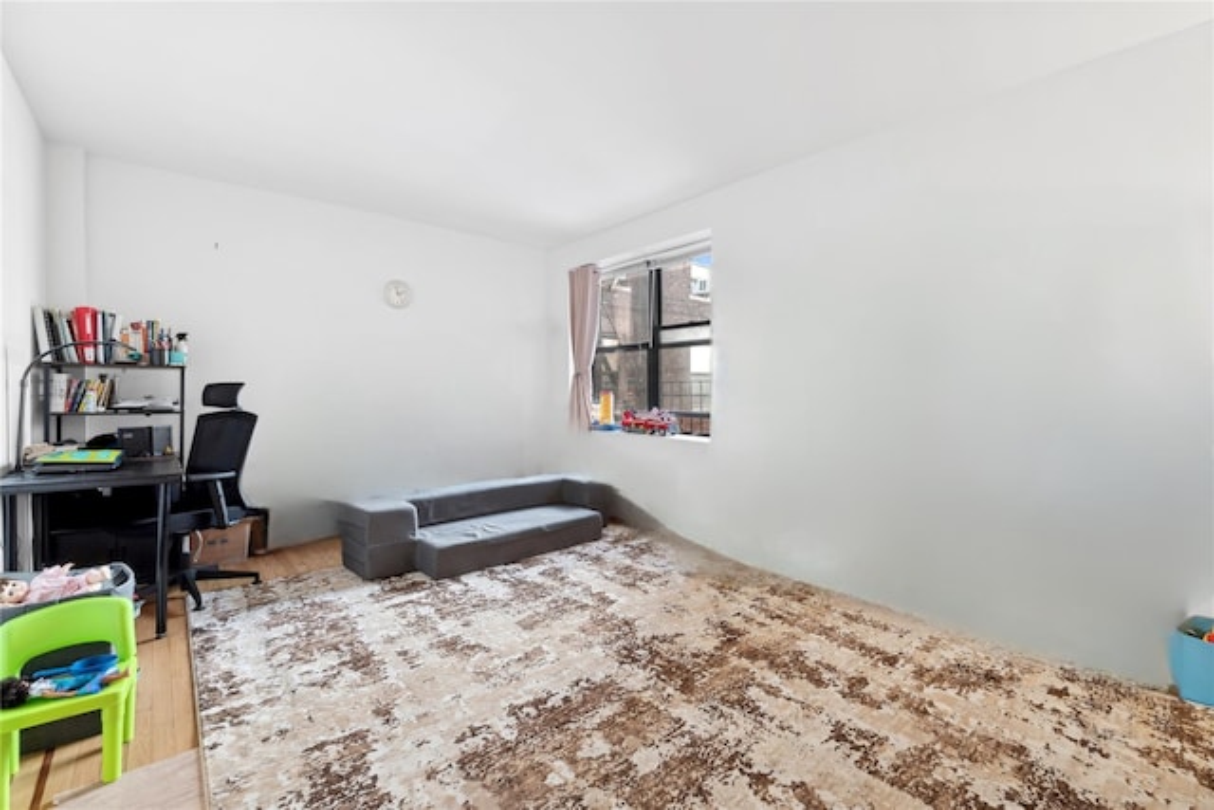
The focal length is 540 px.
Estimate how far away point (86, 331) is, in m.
3.029
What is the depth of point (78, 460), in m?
2.434
